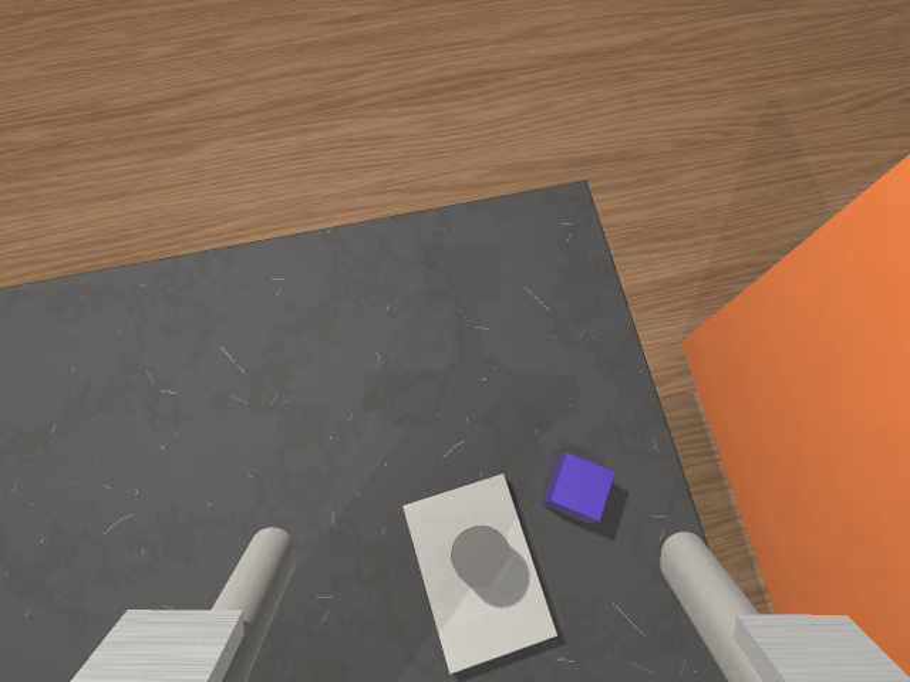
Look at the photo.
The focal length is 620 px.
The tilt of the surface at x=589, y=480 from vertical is 90°.
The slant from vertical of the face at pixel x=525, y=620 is 90°.
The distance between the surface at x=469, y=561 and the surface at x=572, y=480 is 3.2 inches.
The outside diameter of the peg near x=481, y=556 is 1.3 inches.
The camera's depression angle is 72°.
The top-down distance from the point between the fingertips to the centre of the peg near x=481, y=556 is 0.6 inches.
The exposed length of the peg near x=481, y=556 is 1.3 inches.
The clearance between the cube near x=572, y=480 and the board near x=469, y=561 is 0.8 inches.
